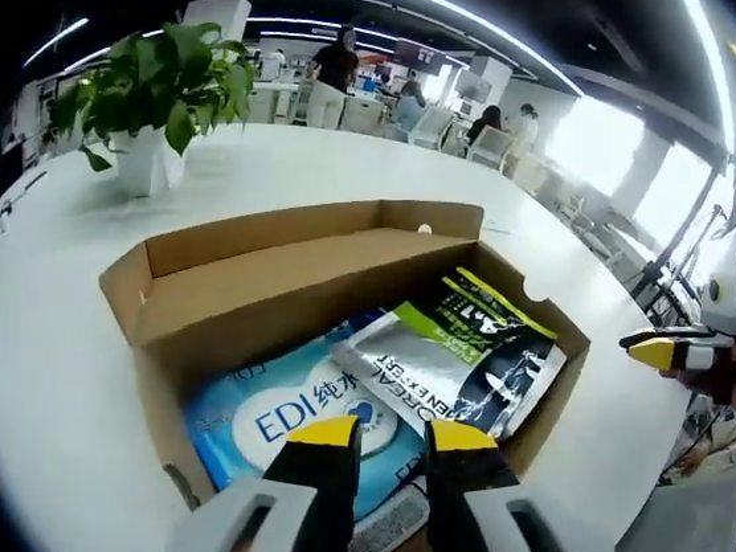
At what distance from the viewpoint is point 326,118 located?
7.624ft

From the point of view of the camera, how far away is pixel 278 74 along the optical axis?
3748mm

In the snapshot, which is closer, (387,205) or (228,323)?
(228,323)

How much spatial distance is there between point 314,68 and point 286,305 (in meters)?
2.684

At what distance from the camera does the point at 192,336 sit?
0.124m

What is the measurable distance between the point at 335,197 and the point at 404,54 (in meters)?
2.839

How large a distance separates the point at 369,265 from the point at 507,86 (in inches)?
244.50

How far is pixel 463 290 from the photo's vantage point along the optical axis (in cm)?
24.0

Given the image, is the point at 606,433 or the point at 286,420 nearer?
the point at 286,420

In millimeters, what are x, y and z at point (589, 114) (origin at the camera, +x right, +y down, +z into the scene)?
(3474, -2718, 2856)

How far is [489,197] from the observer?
2.321ft

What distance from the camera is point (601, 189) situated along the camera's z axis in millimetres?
2941

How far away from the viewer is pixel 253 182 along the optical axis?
450 mm

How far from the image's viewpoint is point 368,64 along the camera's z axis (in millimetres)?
4500

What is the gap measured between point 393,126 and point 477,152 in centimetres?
89.6

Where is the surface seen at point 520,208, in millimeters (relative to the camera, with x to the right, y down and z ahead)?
(456, -210, 736)

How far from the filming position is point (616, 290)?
0.527 meters

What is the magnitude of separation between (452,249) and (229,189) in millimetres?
372

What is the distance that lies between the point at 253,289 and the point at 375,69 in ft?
19.884

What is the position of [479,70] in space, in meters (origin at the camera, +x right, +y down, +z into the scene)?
(1.982, -3.934, 3.904)

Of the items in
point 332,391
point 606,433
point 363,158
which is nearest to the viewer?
point 332,391

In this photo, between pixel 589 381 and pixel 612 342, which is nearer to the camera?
pixel 589 381

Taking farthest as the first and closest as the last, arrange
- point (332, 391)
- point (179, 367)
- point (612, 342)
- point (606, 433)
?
point (612, 342)
point (606, 433)
point (332, 391)
point (179, 367)
